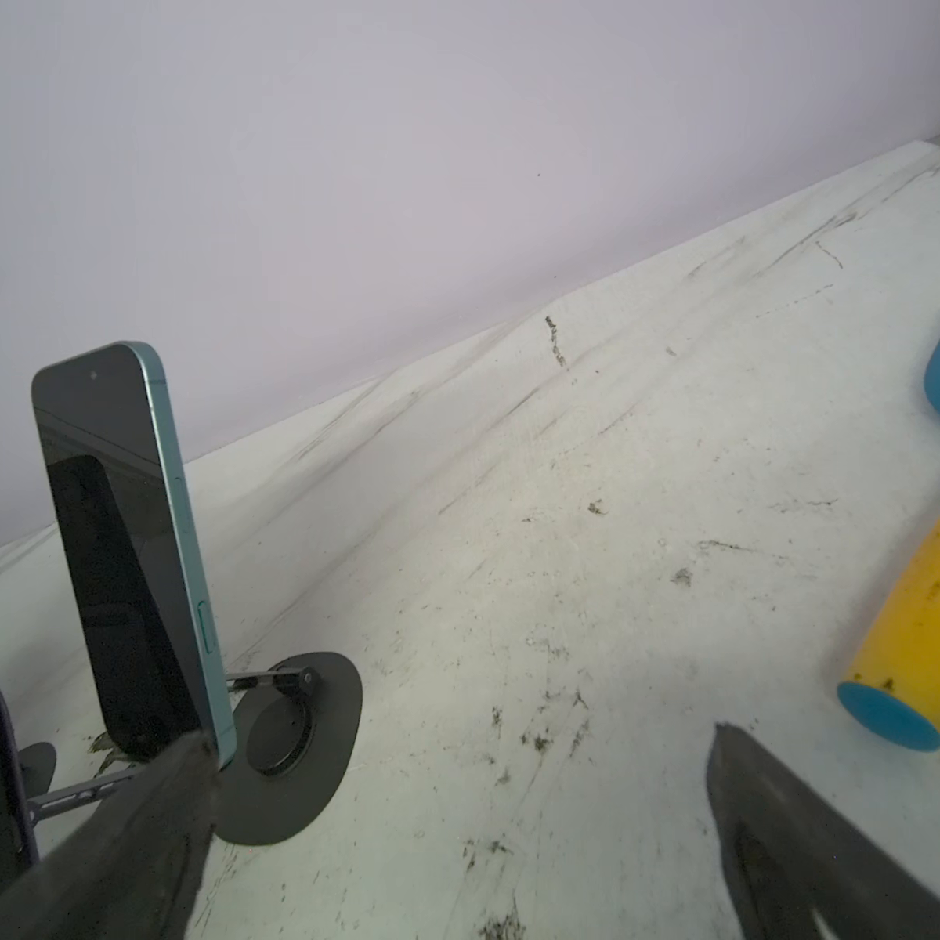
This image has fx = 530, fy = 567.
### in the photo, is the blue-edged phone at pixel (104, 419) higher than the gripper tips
yes

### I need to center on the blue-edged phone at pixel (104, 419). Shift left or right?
left

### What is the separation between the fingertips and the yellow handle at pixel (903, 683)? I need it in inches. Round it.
5

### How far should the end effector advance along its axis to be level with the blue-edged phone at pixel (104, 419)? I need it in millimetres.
110

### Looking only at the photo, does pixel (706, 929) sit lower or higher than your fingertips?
lower

